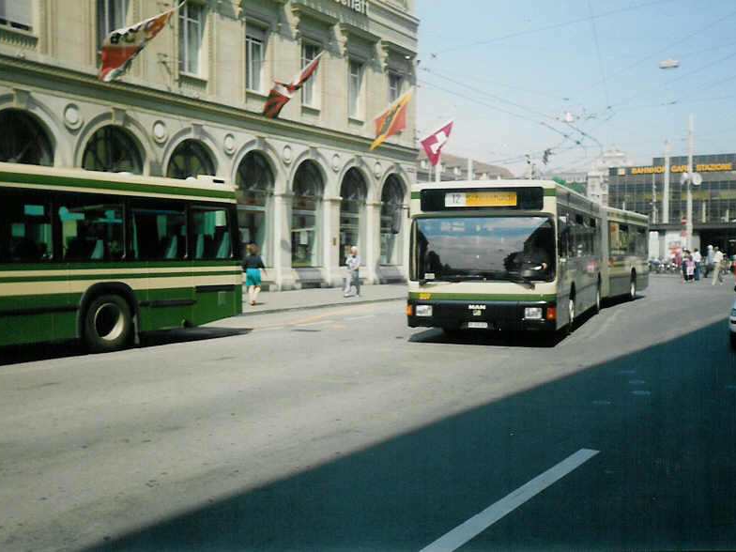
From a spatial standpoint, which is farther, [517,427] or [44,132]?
[44,132]

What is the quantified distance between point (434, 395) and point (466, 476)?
317 cm

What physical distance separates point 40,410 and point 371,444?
11.4 ft

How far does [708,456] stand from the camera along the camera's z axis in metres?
5.91

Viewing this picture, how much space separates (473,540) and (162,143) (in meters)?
21.5

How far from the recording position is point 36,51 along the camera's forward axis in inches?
782

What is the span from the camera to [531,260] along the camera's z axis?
41.2 ft

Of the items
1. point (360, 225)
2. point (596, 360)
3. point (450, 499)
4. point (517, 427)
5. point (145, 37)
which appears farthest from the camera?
point (360, 225)

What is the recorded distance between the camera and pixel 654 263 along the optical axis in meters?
54.2

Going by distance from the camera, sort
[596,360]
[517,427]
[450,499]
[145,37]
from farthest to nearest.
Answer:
[145,37] → [596,360] → [517,427] → [450,499]

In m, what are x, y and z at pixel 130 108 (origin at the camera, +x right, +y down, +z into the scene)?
(-6.75, -4.77, 22.80)

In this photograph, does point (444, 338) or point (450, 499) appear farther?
point (444, 338)

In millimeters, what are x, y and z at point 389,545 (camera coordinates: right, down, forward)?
(110, 1403, 4160)

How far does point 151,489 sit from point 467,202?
8711 mm

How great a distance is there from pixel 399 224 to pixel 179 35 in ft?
43.9

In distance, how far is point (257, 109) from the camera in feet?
91.7

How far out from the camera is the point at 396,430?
685cm

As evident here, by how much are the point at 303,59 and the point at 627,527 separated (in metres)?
27.9

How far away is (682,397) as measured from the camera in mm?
8352

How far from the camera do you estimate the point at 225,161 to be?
2656 cm

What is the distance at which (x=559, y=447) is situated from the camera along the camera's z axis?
6207 mm

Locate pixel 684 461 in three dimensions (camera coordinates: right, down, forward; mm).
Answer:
(2291, 1340, 5785)

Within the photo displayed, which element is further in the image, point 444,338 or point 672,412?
point 444,338
